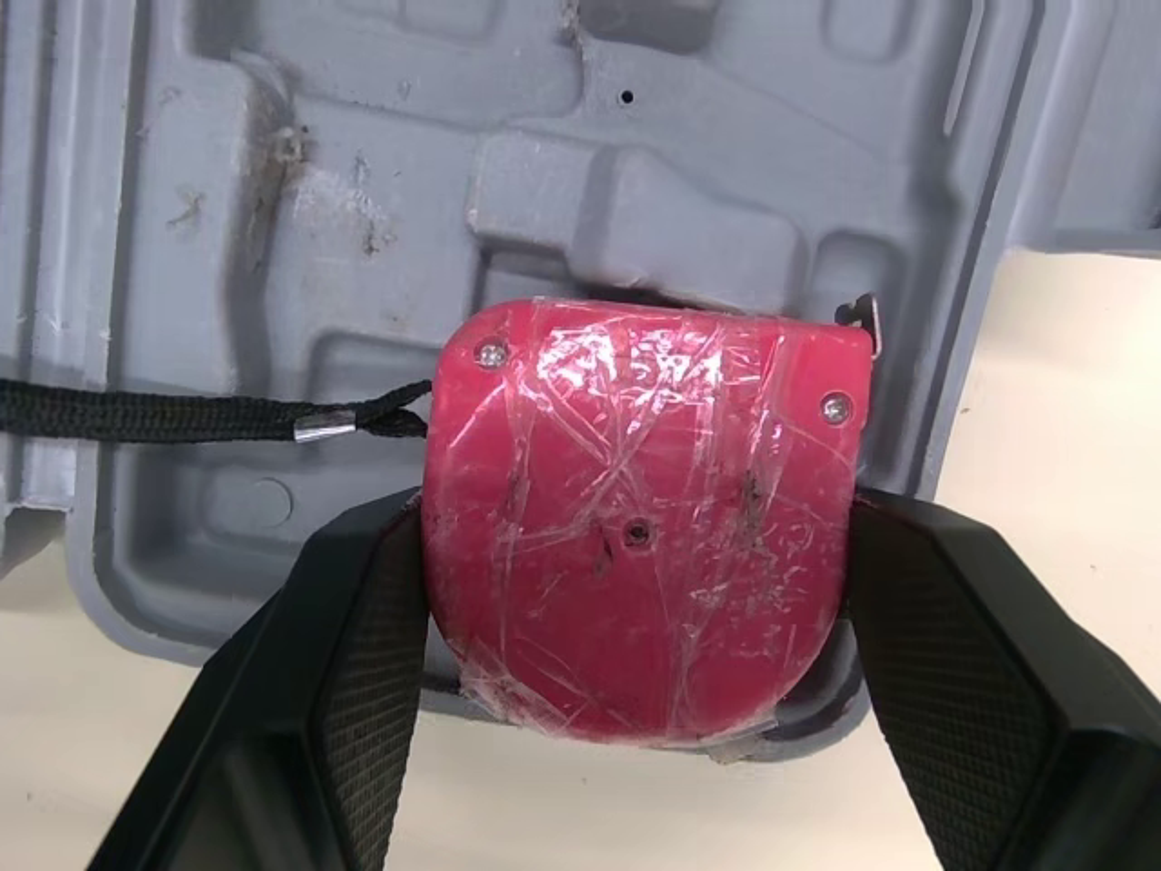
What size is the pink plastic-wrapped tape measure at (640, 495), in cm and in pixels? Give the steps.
Physical size ≈ 5.5 cm
Edge pixels: (618, 740), (658, 309)
Size in the image = √((658 − 618)² + (740 − 309)²) = 433 px
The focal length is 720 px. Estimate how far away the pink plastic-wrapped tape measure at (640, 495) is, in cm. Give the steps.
Depth = focal length × physical size / size in the image = 720 × 5.5 / 433 = 9.1 cm
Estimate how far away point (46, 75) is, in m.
0.089
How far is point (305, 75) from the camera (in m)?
0.104
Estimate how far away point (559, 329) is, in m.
0.091
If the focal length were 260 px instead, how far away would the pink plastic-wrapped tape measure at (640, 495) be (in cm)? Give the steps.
Depth = focal length × physical size / size in the image = 260 × 5.5 / 433 = 3.3 cm
